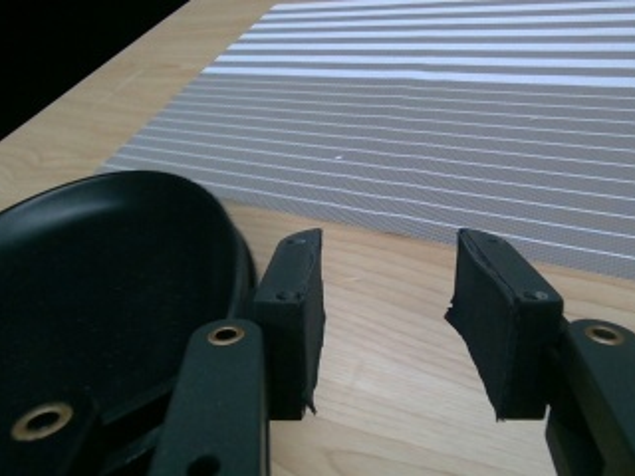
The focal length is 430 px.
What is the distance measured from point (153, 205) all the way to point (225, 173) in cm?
6.9

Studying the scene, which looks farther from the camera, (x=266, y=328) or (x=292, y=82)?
(x=292, y=82)

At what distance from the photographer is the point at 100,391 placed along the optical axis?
218mm

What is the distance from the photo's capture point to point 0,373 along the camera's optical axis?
238 mm

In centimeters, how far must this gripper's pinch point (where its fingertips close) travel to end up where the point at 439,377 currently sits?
9.2

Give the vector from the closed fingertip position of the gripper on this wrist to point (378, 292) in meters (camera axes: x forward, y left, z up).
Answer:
(0.104, -0.012, -0.021)

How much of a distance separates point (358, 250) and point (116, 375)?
0.137m

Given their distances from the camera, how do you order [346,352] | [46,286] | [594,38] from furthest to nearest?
1. [594,38]
2. [46,286]
3. [346,352]

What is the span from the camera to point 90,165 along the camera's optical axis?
37.9 centimetres

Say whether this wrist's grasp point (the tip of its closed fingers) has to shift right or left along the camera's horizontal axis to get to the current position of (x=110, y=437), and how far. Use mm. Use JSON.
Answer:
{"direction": "left", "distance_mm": 47}

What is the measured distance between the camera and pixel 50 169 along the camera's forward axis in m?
0.395

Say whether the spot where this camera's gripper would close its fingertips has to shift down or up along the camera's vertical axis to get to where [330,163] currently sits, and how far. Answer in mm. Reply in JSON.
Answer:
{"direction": "up", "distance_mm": 56}

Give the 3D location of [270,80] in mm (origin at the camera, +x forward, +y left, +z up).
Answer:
(391, 41, 142)

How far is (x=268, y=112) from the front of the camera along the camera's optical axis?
35.6 centimetres

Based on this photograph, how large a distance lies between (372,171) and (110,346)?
0.584ft

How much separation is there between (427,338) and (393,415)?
0.122 feet

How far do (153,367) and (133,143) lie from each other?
0.232 metres

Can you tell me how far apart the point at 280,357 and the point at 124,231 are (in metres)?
0.223

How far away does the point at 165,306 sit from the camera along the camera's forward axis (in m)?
0.237

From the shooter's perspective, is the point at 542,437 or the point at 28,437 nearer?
the point at 28,437

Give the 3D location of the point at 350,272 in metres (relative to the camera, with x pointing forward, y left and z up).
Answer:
(0.228, -0.018, -0.018)

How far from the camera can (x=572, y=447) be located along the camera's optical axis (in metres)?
0.064

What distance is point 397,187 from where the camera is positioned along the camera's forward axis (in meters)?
0.258

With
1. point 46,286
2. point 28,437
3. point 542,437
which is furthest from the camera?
point 46,286

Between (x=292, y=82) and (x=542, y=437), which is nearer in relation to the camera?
(x=542, y=437)

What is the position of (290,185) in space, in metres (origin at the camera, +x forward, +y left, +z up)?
(0.288, 0.017, 0.035)

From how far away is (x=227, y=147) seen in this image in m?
0.338
